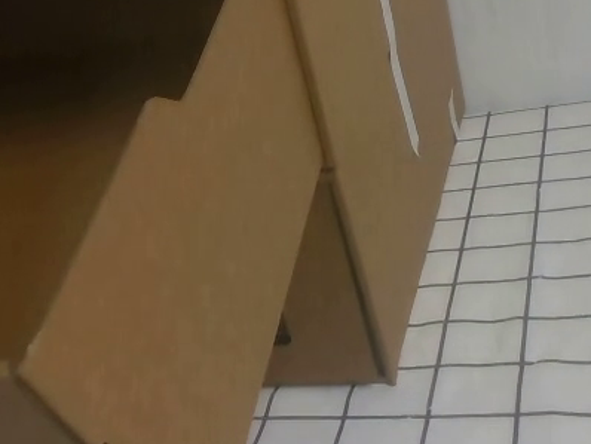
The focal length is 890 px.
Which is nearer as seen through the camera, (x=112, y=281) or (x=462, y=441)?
(x=112, y=281)

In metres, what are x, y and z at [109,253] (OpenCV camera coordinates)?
(-0.054, 0.009, 0.265)

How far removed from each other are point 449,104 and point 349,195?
26.5 cm

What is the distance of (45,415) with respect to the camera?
9.46 inches

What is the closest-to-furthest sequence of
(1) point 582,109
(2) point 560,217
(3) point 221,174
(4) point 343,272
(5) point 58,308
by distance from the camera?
(5) point 58,308, (3) point 221,174, (4) point 343,272, (2) point 560,217, (1) point 582,109

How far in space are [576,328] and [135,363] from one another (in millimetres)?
304

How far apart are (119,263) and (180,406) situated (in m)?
0.058

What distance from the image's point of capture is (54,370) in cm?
24.0

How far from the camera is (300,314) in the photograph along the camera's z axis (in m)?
0.495

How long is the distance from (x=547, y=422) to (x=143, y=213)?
0.260 m

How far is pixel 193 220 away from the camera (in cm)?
31.4

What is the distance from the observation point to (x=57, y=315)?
242 mm

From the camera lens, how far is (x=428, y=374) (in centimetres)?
49.9

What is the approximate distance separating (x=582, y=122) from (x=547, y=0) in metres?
0.096

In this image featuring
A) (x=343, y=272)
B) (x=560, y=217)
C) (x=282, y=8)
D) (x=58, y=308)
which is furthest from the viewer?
(x=560, y=217)

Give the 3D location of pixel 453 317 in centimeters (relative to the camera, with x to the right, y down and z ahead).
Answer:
(9.5, 5.7, 53.6)

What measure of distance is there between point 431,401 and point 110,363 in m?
0.259

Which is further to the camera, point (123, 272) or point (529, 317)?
point (529, 317)

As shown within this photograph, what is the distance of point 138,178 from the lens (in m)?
0.282

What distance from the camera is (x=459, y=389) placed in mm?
483

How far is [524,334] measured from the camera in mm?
506

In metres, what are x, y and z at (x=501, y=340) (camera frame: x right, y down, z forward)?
(0.118, 0.068, 0.506)

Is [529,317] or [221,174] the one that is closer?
[221,174]
